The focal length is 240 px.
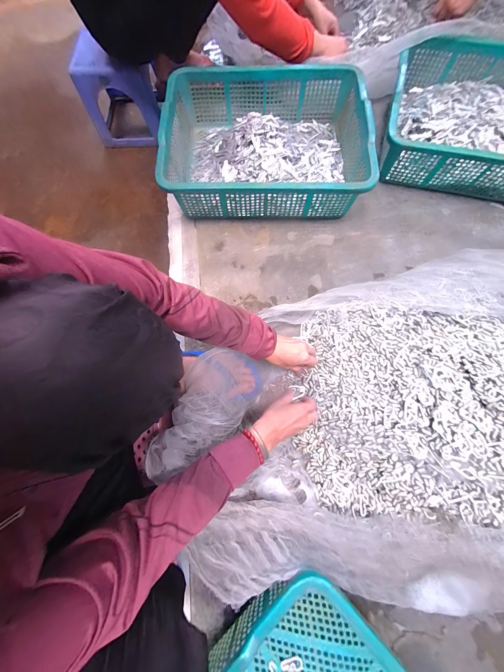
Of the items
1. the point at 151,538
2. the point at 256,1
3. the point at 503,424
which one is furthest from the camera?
the point at 256,1

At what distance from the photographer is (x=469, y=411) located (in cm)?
40.7

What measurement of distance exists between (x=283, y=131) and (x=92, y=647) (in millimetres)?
933

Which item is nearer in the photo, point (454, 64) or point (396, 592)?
point (396, 592)

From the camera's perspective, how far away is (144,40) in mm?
646

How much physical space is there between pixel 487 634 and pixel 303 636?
0.32 meters

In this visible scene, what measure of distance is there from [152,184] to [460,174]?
90.8 centimetres

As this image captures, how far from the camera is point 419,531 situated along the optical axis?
412 millimetres

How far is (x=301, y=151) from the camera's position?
0.63m

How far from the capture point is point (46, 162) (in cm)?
95.8

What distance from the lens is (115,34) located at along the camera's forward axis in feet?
2.10

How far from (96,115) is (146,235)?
0.45 meters

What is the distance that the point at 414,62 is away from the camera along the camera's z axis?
0.65 m

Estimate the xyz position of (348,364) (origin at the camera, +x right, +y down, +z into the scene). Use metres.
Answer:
(0.201, 0.058, 0.498)

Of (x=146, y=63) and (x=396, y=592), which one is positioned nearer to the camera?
(x=396, y=592)

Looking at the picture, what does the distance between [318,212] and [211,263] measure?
0.30 metres

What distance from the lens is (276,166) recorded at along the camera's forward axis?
1.942 ft

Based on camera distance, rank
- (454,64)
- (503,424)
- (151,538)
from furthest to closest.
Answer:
(454,64)
(503,424)
(151,538)

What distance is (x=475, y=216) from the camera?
584mm

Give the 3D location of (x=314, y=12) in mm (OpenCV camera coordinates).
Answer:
(182, -948, 699)

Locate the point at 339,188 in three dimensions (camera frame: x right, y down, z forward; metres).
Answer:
(0.184, -0.311, 0.502)

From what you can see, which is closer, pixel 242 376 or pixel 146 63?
pixel 242 376

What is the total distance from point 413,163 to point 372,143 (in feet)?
0.43
